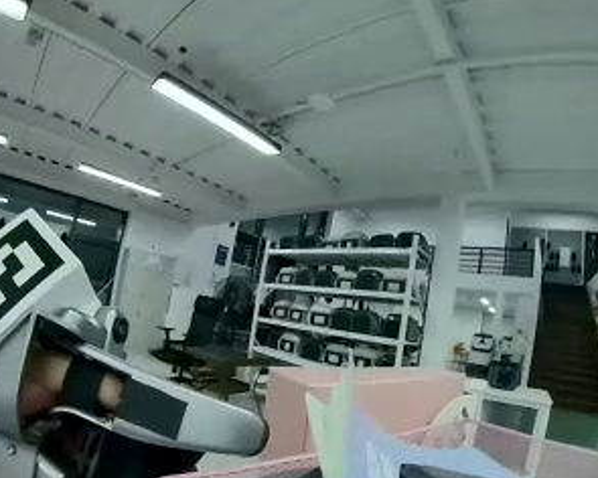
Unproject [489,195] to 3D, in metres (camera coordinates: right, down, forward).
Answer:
(1.881, -0.525, 2.766)

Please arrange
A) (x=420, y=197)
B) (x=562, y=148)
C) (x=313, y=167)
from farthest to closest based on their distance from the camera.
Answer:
(x=313, y=167) → (x=420, y=197) → (x=562, y=148)

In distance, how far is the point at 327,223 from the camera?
549.4 cm

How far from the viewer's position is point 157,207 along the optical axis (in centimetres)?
543.7

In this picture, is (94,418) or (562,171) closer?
(94,418)

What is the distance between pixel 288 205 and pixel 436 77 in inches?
117.67

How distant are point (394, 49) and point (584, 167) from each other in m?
2.040

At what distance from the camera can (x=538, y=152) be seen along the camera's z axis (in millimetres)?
2272

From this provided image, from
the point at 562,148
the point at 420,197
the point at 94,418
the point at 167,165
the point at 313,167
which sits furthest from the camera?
the point at 167,165

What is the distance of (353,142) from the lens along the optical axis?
10.295 ft

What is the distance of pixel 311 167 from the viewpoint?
147.65 inches

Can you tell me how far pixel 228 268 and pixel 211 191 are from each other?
1.482m

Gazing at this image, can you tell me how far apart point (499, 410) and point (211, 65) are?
500.0cm

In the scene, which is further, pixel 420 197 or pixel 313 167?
pixel 313 167

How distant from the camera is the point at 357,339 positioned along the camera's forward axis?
2.861 m

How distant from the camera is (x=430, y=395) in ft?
0.862

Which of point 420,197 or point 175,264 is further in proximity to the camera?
point 175,264

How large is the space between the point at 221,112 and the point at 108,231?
3956 mm

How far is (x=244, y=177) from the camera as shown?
4.490 meters

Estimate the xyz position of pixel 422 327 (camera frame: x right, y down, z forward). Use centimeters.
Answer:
(118.7, 83.3, 270.6)

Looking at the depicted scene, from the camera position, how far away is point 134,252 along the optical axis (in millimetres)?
5240

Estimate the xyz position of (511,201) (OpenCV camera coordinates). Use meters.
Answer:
(2.103, -0.481, 2.677)

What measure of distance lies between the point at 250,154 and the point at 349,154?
1196mm
